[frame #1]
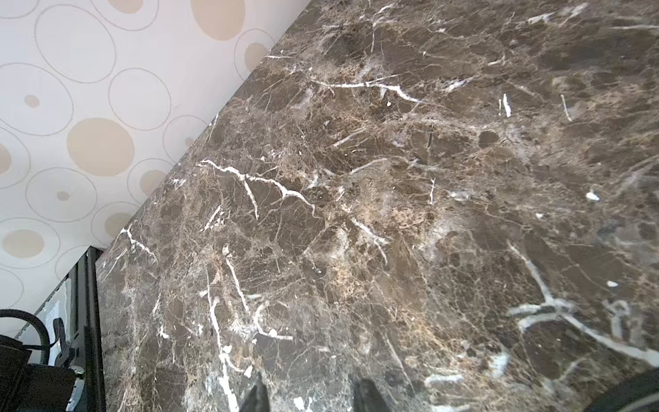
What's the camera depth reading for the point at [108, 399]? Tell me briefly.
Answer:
I'd estimate 13.6 inches.
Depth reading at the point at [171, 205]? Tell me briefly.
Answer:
Roughly 19.8 inches.
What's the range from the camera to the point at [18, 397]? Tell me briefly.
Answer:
About 12.2 inches from the camera.
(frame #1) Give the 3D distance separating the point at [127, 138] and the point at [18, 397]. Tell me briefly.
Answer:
Somewhere around 16.5 inches.
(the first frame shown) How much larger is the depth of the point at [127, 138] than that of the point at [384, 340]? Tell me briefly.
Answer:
The point at [127, 138] is 13.5 inches farther back.
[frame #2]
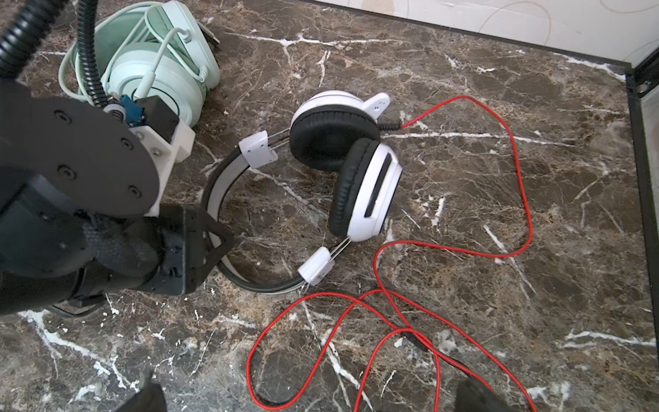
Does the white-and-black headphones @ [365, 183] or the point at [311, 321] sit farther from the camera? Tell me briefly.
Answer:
The more distant is the point at [311, 321].
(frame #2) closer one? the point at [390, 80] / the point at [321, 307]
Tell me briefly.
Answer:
The point at [321, 307] is closer.
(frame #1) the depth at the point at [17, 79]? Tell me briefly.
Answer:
Maybe 17.8 inches.
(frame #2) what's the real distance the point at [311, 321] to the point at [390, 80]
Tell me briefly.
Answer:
Around 13.1 inches.
